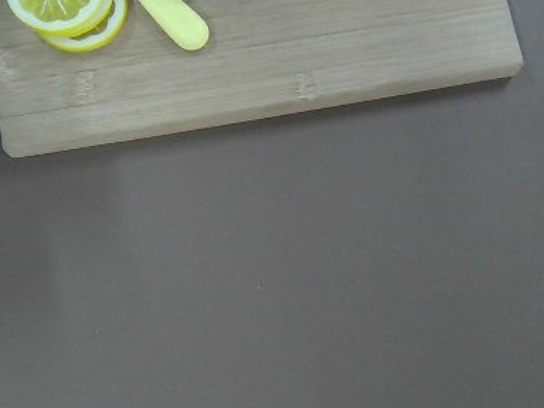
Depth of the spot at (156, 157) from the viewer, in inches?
About 16.2 in.
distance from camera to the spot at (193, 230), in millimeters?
About 401 mm.
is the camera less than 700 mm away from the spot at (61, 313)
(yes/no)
Yes.
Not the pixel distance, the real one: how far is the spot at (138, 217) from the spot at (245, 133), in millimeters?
About 85 mm.
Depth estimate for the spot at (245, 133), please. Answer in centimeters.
About 41.8 cm.
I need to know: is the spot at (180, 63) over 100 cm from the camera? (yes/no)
No.
